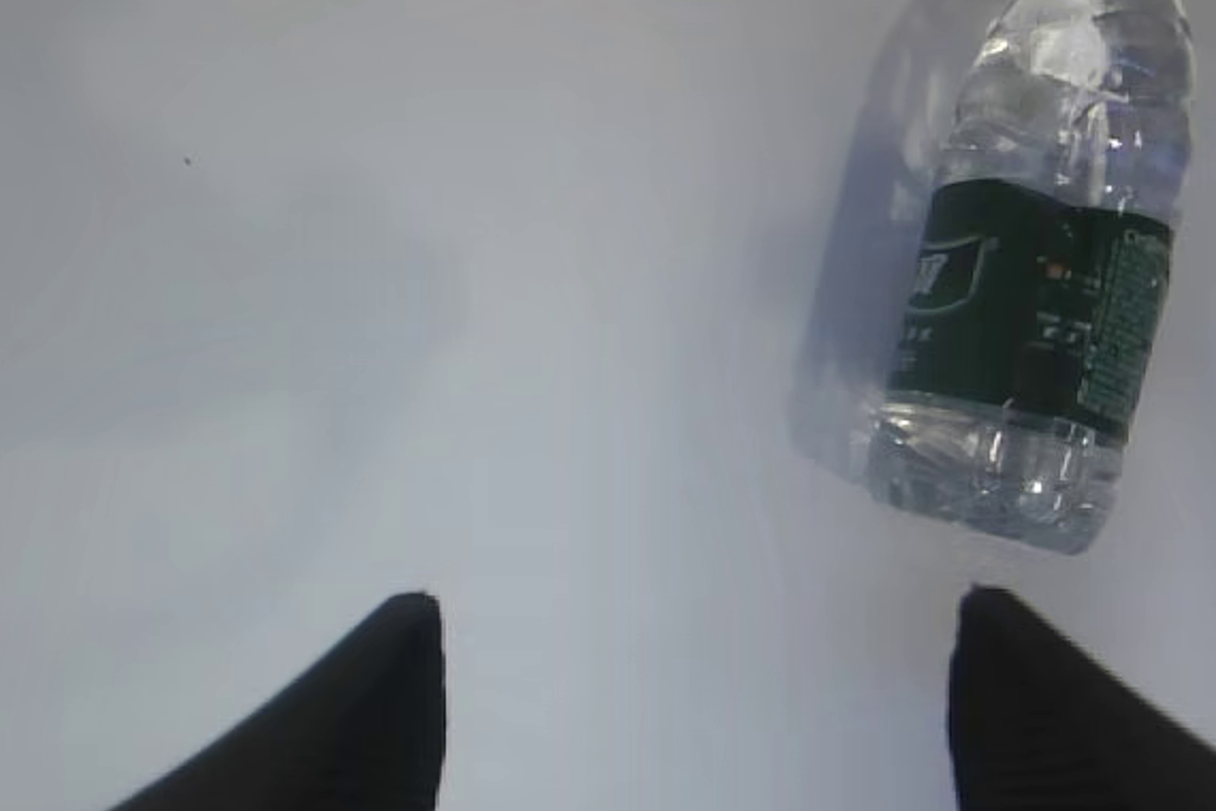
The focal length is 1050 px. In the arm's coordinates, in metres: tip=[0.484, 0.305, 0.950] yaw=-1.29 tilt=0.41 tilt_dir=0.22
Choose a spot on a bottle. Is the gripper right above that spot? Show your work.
Bottle: pixel (1035, 297)
Where the gripper would land: (671, 526)
Error right in the image ≈ 0.082 m
Error up in the image ≈ 0.058 m
Image right, in the arm's axes = (cos(yaw), sin(yaw)) = (cos(-1.29), sin(-1.29)) = (0.277, -0.961)
Image up, in the arm's axes = (-sin(yaw), cos(yaw)) = (0.961, 0.277)
Move = error right × image right + error up × image up = 0.082 × (0.277, -0.961) + 0.058 × (0.961, 0.277) = (0.078, -0.063) m
Target = tip + move = (0.484, 0.305) + (0.078, -0.063) = (0.562, 0.242) m
Length of the move = √(0.078² + (-0.063)²) = 0.100 m
Lined up (within 0.02 m)? 0.100 ≥ 0.02, so no
